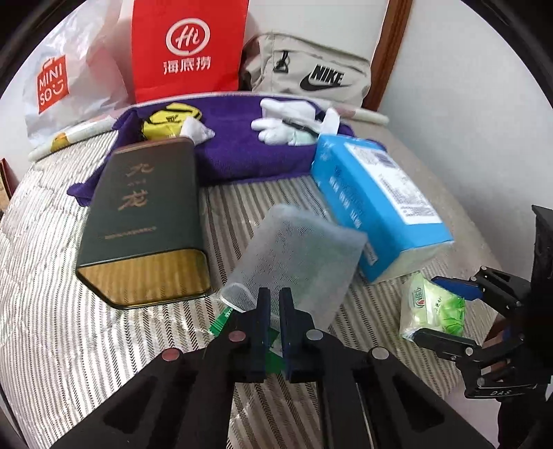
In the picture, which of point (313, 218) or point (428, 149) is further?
point (428, 149)

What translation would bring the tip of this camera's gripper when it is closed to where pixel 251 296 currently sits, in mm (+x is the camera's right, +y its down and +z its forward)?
(-14, 3, 9)

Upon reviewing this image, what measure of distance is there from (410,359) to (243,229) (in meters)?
0.190

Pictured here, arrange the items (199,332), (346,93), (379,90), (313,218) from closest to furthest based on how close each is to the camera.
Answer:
(199,332) → (313,218) → (346,93) → (379,90)

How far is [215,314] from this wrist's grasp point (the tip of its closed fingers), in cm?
4.3

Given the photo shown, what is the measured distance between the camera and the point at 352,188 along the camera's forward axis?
0.561ft

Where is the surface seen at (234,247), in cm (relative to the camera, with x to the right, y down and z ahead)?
(-3.1, 0.7, 17.2)

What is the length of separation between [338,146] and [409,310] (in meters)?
0.164

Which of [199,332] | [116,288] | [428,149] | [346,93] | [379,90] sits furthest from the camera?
[379,90]

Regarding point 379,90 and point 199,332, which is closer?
point 199,332

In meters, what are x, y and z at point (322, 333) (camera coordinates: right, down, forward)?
(0.020, 0.038, 0.078)

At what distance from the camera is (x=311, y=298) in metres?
0.146

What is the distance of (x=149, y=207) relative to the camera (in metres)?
0.101

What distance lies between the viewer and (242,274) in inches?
5.89

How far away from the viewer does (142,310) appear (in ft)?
0.409

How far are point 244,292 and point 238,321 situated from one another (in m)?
0.055

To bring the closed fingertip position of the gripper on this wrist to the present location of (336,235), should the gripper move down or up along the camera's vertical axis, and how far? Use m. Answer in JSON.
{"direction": "up", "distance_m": 0.038}

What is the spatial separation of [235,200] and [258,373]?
168 millimetres

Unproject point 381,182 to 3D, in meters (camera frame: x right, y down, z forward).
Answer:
(0.095, -0.051, 0.164)

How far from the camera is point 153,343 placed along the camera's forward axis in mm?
114

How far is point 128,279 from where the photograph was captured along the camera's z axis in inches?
3.77

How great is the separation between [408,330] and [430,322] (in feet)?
0.066

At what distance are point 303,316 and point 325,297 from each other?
62 millimetres

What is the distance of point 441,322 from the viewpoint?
0.122 meters

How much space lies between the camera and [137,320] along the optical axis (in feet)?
0.389

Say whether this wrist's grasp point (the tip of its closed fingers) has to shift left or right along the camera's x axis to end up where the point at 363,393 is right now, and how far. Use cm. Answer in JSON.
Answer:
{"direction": "right", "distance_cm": 3.2}

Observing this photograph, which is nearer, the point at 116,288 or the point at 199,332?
the point at 116,288
